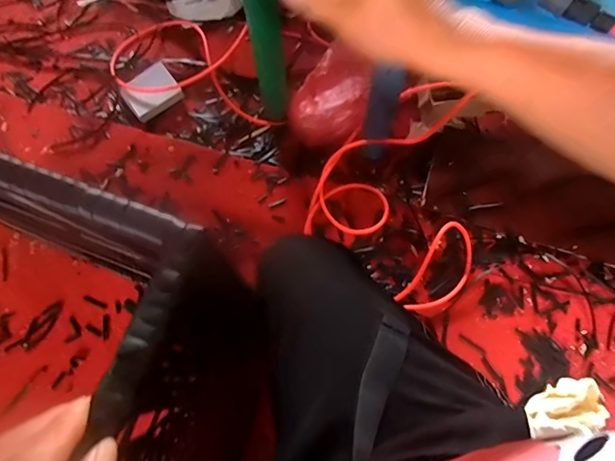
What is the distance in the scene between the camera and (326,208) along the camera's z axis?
870mm

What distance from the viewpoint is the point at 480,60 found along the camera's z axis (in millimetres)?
245

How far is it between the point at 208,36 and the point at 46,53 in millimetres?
426

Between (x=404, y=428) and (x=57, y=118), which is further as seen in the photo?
(x=57, y=118)

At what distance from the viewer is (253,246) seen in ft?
2.86

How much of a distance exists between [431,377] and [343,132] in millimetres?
609

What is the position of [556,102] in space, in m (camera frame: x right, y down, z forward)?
(0.151, -0.078, 0.246)

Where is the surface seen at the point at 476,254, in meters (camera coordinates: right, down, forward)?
(0.357, 0.051, 0.857)

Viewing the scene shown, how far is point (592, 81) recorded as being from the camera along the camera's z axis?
0.23 m

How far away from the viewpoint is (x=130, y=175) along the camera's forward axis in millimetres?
921

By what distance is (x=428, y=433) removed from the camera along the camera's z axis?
367 mm

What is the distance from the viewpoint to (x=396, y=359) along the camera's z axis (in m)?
0.39

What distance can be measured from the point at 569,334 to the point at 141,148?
997 mm

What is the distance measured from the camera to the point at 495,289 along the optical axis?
2.729 feet

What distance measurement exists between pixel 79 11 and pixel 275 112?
660 mm

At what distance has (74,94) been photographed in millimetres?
1008

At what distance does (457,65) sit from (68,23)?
1.22 metres

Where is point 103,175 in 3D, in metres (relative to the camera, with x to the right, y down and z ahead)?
(-0.471, -0.127, 0.937)

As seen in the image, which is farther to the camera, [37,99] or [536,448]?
[37,99]

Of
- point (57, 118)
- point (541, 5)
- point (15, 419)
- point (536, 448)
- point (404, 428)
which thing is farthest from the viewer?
point (57, 118)

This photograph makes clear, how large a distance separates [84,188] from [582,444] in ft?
0.98

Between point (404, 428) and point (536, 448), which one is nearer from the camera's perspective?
point (536, 448)

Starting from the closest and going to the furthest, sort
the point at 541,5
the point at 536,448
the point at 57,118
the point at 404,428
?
the point at 536,448
the point at 404,428
the point at 541,5
the point at 57,118
